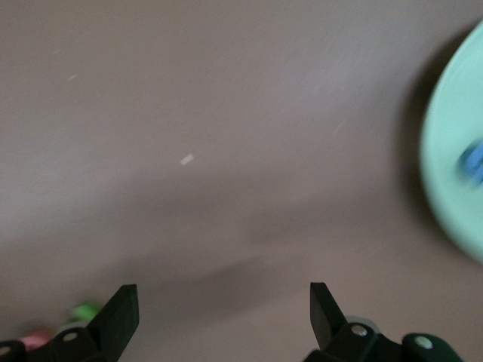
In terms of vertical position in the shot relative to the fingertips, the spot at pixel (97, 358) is further down.
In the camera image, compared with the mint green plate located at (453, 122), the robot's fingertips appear lower.
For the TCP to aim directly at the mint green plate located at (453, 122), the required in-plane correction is 16.6cm right and 9.7cm up.
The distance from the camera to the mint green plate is 21.3cm.
